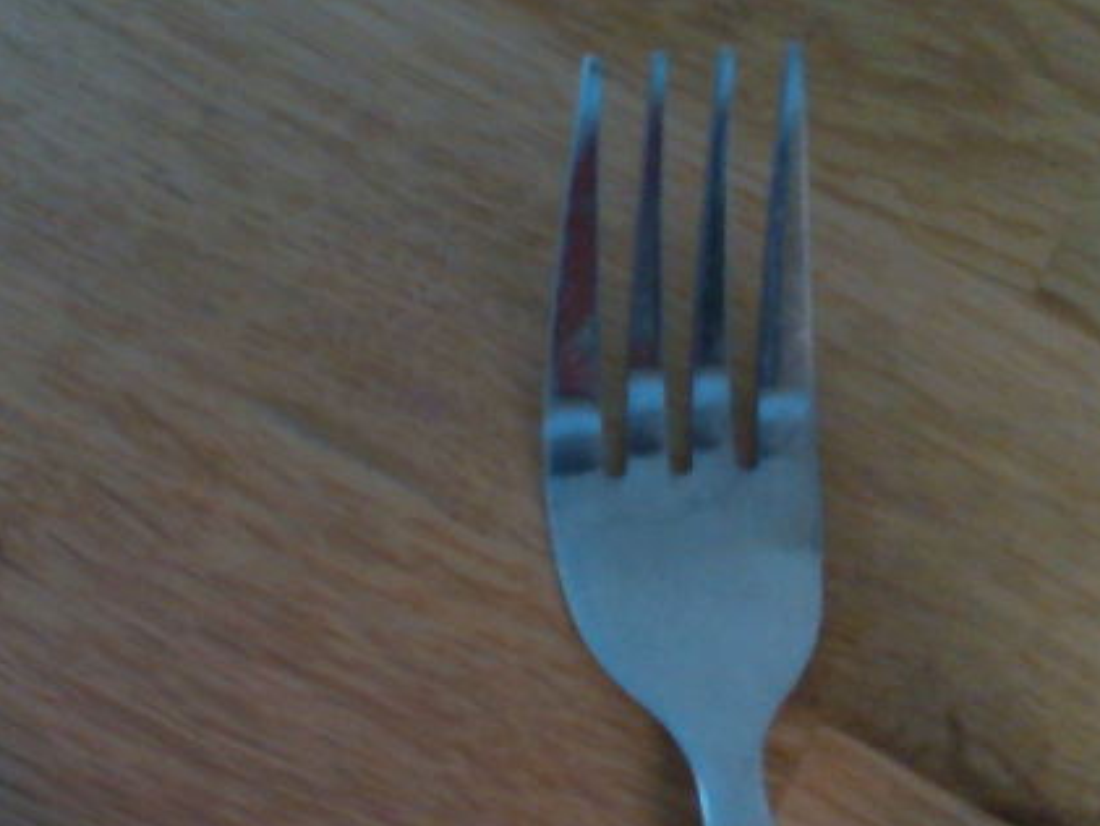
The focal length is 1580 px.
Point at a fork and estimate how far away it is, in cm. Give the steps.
Position in the image: (691, 568)
Edge pixels: (562, 583), (820, 573)
Size in pixels = sqrt((820 - 562)^2 + (583 - 573)^2) = 258 px
Real size: about 2.7 cm
Distance = focal length * real size / size in pixels = 1580 * 2.7 / 258 = 16.5 cm
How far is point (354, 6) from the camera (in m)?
0.18
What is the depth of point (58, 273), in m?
0.17
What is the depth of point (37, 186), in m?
0.17
